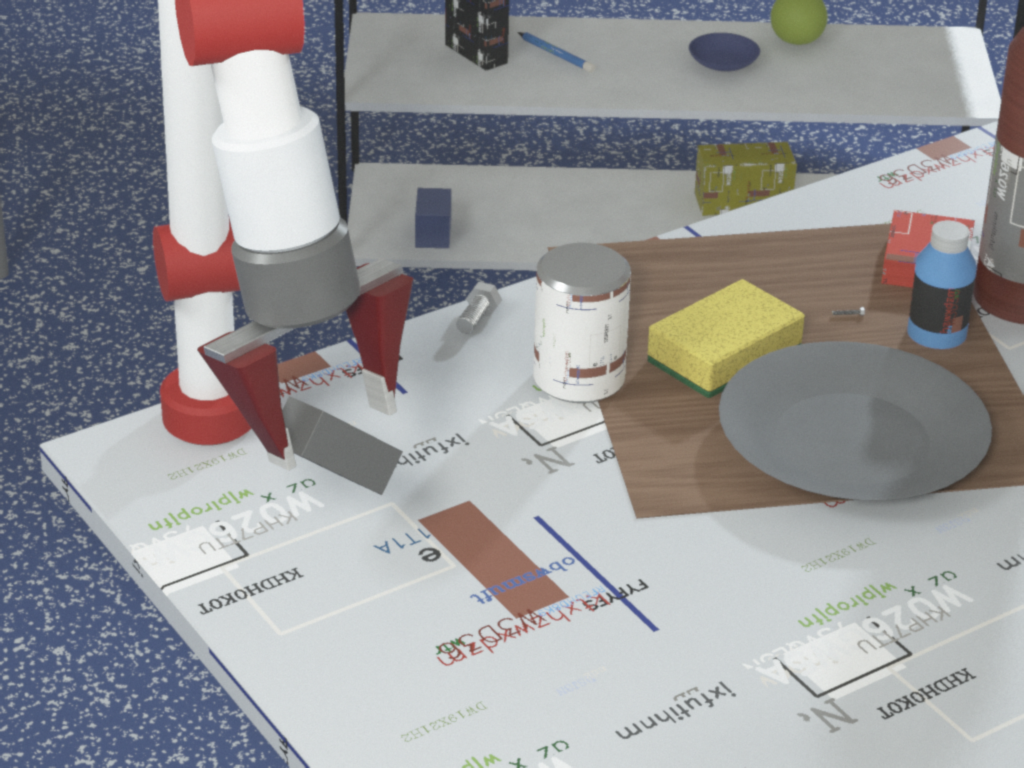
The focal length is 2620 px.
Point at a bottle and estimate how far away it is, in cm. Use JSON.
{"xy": [943, 288], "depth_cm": 213.2}
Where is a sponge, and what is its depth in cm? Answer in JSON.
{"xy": [722, 336], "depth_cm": 211.1}
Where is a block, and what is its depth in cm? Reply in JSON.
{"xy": [339, 446], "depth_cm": 157.3}
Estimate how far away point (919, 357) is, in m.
2.112
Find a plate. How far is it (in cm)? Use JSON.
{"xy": [855, 420], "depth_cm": 207.3}
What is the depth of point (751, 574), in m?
1.921
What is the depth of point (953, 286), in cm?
213.1
